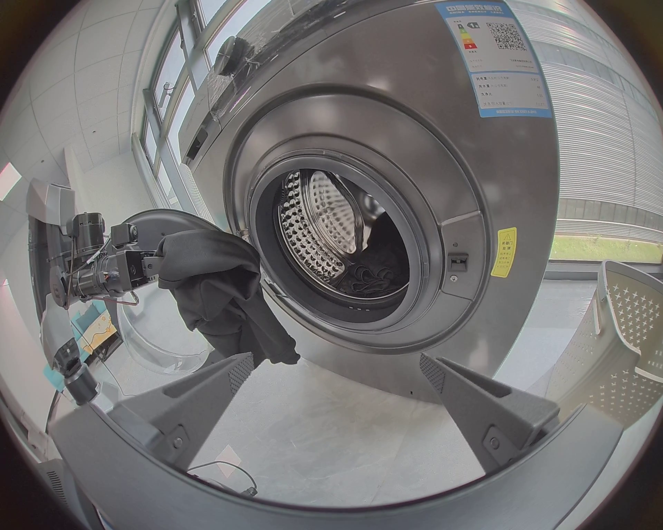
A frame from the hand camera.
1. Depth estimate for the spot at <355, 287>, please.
40.7 cm
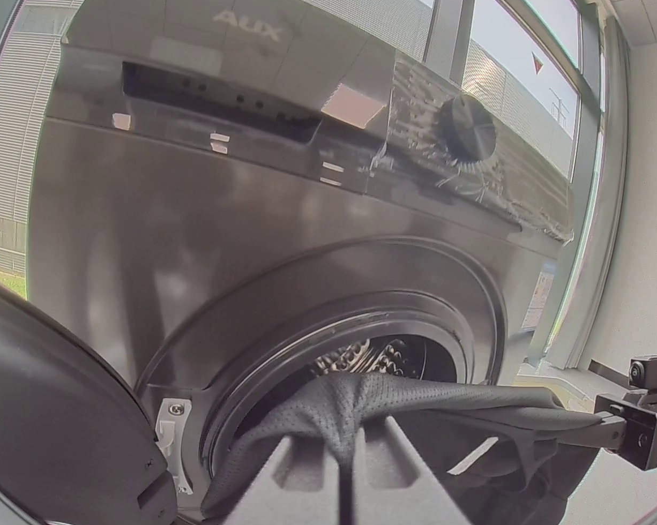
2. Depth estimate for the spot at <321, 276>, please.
19.8 cm
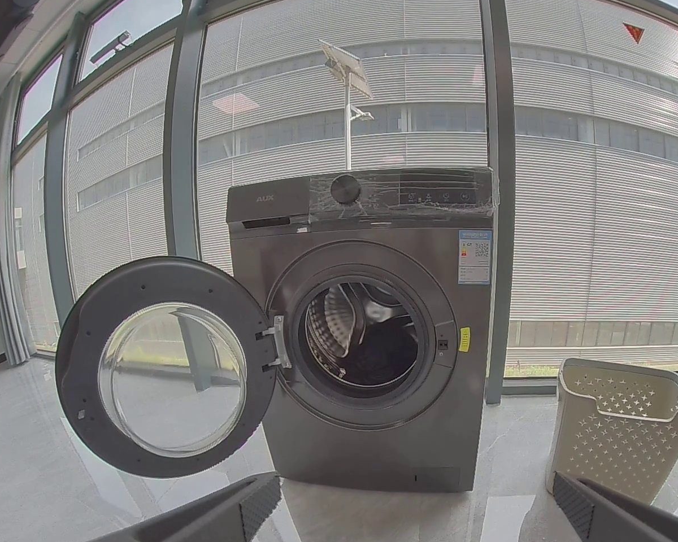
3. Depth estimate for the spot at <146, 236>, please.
157.4 cm
